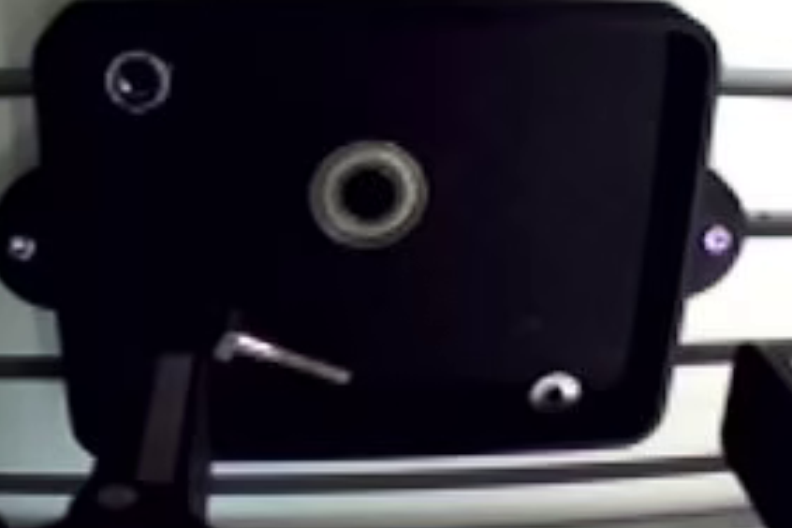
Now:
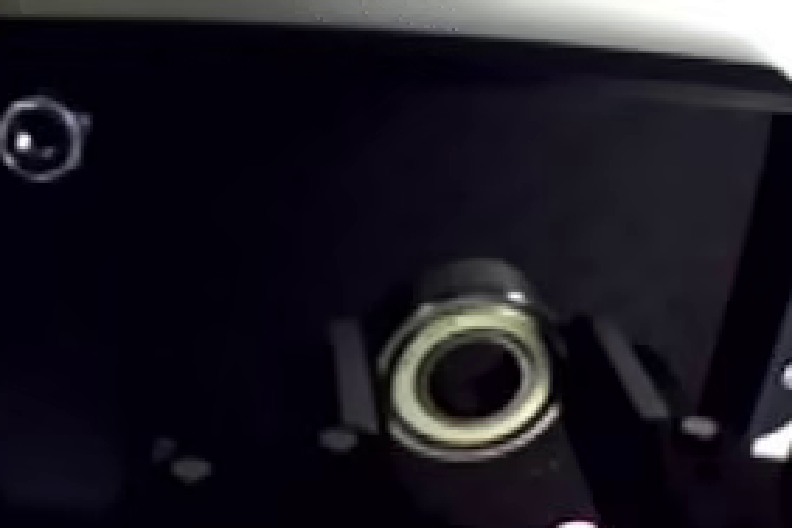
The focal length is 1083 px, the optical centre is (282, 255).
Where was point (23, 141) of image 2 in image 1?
[125, 86]
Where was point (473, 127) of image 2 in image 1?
[448, 58]
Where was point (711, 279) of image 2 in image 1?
[639, 165]
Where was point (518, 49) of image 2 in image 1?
[477, 1]
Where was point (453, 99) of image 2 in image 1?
[433, 39]
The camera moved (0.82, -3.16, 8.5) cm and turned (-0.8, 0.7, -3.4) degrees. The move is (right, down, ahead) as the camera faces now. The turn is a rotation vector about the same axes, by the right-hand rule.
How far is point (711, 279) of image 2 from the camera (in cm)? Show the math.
In image 1: (639, 165)
Lens distortion: too large to triangulate
Estimated depth ≈ 23.9 cm
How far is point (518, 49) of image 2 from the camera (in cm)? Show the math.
In image 1: (477, 1)
Lens distortion: too large to triangulate
Estimated depth ≈ 21.8 cm
